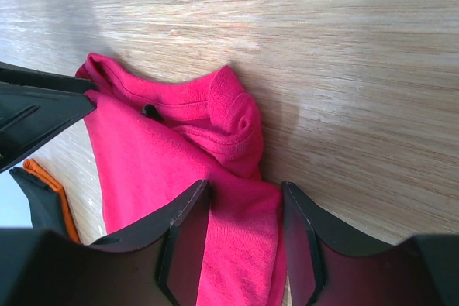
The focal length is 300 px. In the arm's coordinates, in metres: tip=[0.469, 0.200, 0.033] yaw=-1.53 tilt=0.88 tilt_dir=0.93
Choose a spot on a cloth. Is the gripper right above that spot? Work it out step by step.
Cloth: pixel (204, 132)
Going straight down, the gripper lands at: (243, 188)
Error right in the image ~ -0.027 m
Error up in the image ~ 0.024 m
Image right, in the arm's axes = (cos(yaw), sin(yaw)) = (cos(-1.53), sin(-1.53)) = (0.041, -0.999)
Image up, in the arm's axes = (-sin(yaw), cos(yaw)) = (0.999, 0.041)
Move = error right * image right + error up * image up = -0.027 * (0.041, -0.999) + 0.024 * (0.999, 0.041) = (0.023, 0.028) m
Goal = tip + move = (0.469, 0.200) + (0.023, 0.028) = (0.492, 0.228) m
Distance to move = sqrt(0.023**2 + 0.028**2) = 0.036 m
Lined up (within 0.02 m)? 0.036 >= 0.02, so no
